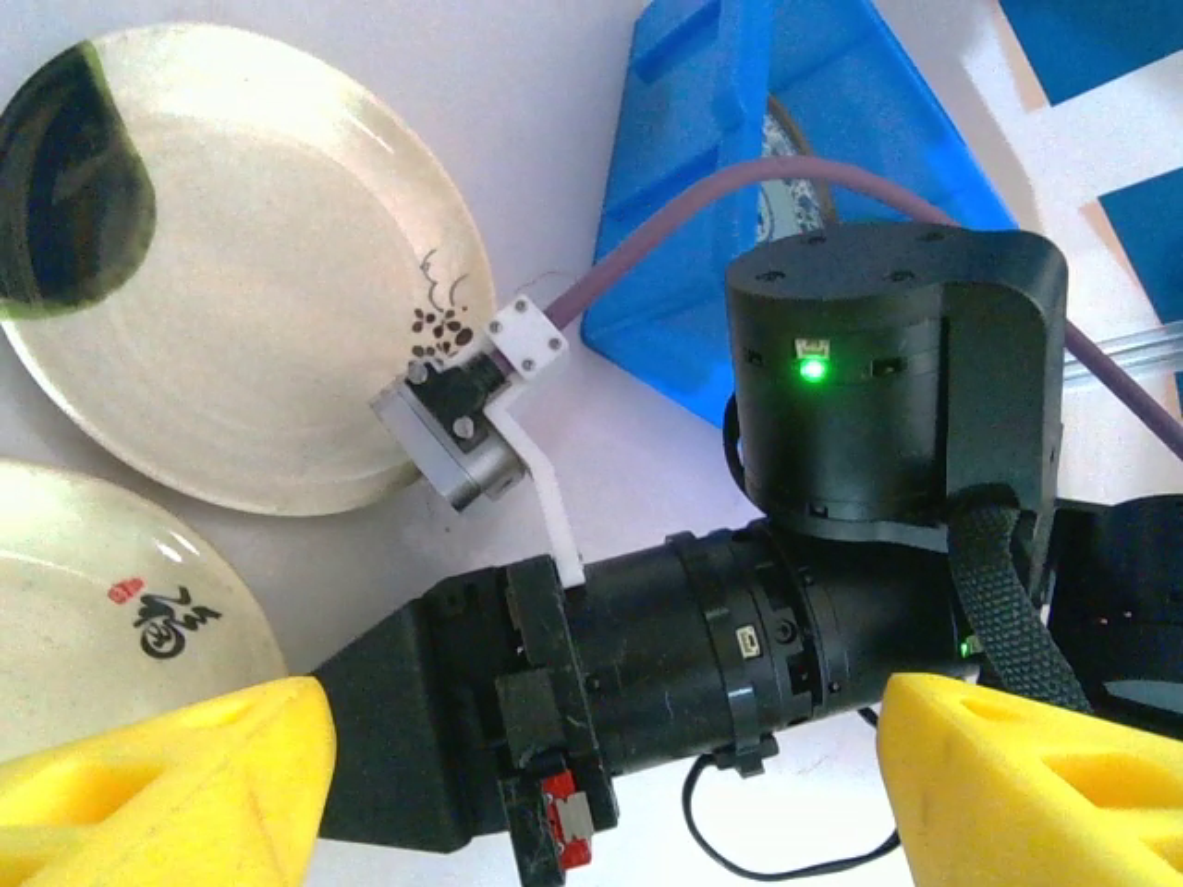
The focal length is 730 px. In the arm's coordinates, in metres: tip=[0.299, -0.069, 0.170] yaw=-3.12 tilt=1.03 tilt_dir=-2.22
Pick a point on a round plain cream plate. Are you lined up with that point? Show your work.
Round plain cream plate: at (130, 623)
Spot straight below the gripper: (212, 687)
Offset right in the picture ~ -0.023 m
Offset up in the picture ~ 0.016 m
Picture right, in the arm's axes = (cos(yaw), sin(yaw)) = (cos(-3.12), sin(-3.12)) = (-1.000, -0.022)
Picture up, in the arm's axes = (-sin(yaw), cos(yaw)) = (0.022, -1.000)
Move = offset right * picture right + offset up * picture up = -0.023 * (-1.000, -0.022) + 0.016 * (0.022, -1.000) = (0.023, -0.015) m
Goal = tip + move = (0.299, -0.069) + (0.023, -0.015) = (0.322, -0.084) m
Length of the move = sqrt(0.023**2 + (-0.015)**2) = 0.027 m
Lined up (within 0.02 m)? 0.027 >= 0.02, so no
